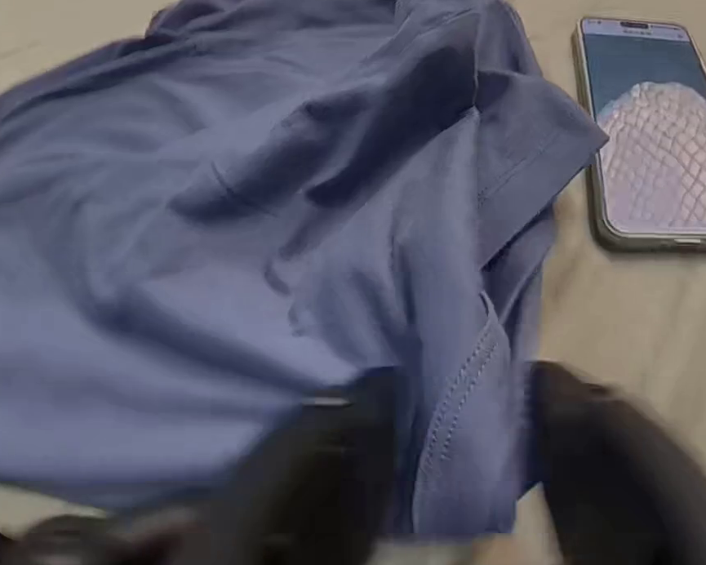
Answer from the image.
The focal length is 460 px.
lens-to-point (394,86) distance (mm): 149
point (139,411) distance from lens (mm): 159
camera proximity point (616,33) vs point (314,304): point (314,304)
distance camera to point (164,362) (mm): 165
